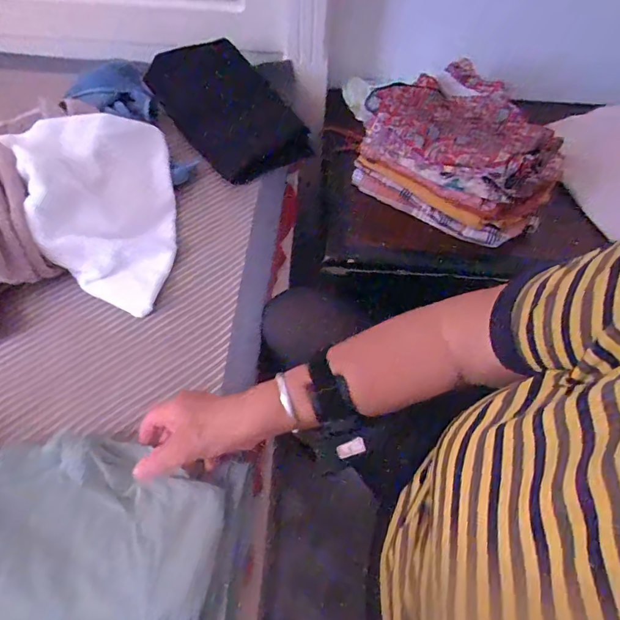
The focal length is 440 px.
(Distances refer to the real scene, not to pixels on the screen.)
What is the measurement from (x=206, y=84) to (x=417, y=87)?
35.1cm

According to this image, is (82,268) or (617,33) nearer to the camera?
(82,268)

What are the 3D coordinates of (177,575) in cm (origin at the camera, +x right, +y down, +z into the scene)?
(-11.8, 23.5, 38.7)

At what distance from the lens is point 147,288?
1.905 ft

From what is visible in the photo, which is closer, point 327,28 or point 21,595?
point 21,595

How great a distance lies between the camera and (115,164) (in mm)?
614

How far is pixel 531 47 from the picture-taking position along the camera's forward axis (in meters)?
0.78

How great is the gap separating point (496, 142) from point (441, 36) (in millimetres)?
250

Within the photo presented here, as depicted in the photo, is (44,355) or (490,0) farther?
(490,0)

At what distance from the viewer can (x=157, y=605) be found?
14.60 inches

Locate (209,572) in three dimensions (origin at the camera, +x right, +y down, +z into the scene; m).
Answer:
(-0.088, 0.230, 0.383)

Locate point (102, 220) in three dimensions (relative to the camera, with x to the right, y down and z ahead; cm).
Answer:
(-27.6, -11.9, 58.2)

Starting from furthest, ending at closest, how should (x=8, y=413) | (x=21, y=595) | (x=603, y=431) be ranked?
(x=8, y=413) → (x=21, y=595) → (x=603, y=431)

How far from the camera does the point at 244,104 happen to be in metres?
0.76

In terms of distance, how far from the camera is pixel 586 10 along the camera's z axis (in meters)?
0.66

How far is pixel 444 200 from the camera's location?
27.02 inches

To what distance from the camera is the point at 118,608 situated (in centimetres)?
38.2

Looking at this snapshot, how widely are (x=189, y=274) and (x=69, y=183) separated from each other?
187 mm

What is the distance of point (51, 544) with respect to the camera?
16.03 inches

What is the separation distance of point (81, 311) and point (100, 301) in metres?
0.03

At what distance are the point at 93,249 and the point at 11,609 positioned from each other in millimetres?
391

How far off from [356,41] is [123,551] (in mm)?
900

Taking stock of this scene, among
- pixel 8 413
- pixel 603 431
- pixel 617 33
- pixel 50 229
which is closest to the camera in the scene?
pixel 603 431
